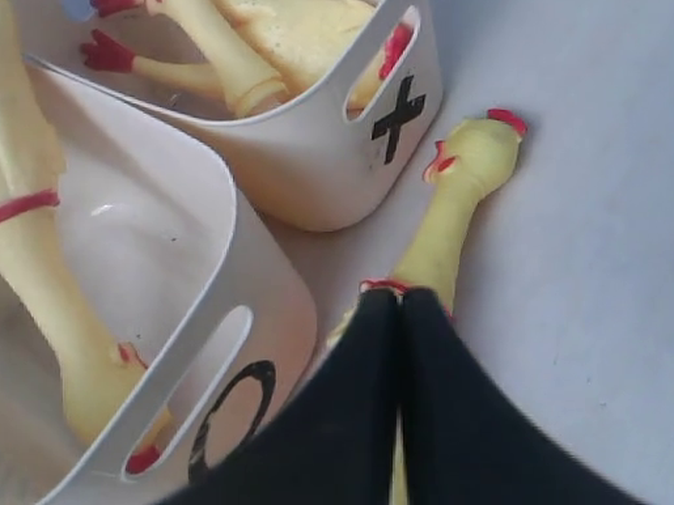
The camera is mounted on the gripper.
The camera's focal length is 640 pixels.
Right or left? Which way must the small rubber chicken @ (20, 148) be moved for it to appear horizontally centred in the photo? Answer: right
The small rubber chicken @ (20, 148) won't move. To reach it, does the red feet @ (104, 54) go up or down in the image? Answer: down
Based on the image, is the red feet @ (104, 54) more than 46 millimeters across? Yes or no? Answer: no
Tell me which way the red feet @ (104, 54) should move sideways to be centred in the frame. Answer: right
